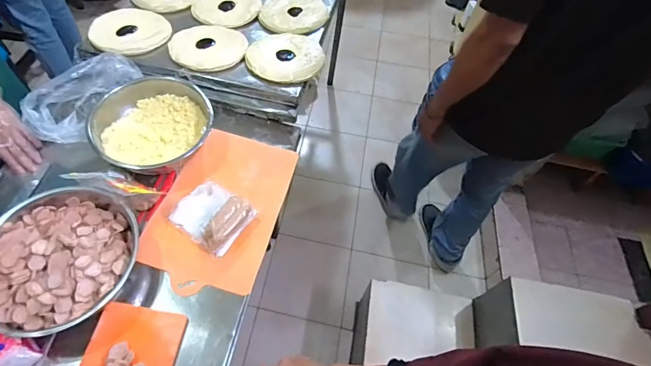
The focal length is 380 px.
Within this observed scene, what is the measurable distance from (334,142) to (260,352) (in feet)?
3.111

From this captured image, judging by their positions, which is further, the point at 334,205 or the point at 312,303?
the point at 334,205

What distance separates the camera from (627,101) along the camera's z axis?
4.810 feet

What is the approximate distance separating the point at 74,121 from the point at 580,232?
1871 mm

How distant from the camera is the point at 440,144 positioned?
101.7 cm

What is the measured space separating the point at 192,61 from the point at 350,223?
938 millimetres

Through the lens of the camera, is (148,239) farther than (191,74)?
No

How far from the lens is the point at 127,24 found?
95.1 centimetres

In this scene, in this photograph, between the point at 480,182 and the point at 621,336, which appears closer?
the point at 621,336

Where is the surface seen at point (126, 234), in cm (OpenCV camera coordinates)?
(-37.7, 9.7, 68.8)

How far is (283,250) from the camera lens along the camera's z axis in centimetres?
145.4

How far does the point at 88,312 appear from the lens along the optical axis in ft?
1.903

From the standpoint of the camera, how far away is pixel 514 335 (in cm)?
99.5

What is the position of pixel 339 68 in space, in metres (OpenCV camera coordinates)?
(0.073, -0.634, 2.073)

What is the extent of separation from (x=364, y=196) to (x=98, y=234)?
3.753 feet

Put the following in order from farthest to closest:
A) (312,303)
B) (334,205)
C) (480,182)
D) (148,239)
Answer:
(334,205) → (312,303) → (480,182) → (148,239)

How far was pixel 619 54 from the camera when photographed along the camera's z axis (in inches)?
34.10

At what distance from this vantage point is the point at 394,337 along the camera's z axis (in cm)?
108.0

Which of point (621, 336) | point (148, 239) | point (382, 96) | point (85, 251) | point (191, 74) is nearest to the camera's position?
point (85, 251)

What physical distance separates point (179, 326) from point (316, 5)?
0.900 meters

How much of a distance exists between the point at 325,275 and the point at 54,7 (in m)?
1.544

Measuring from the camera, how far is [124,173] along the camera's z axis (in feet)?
2.503

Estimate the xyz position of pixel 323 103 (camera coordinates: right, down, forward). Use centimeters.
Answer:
(-1.4, -41.2, 193.1)
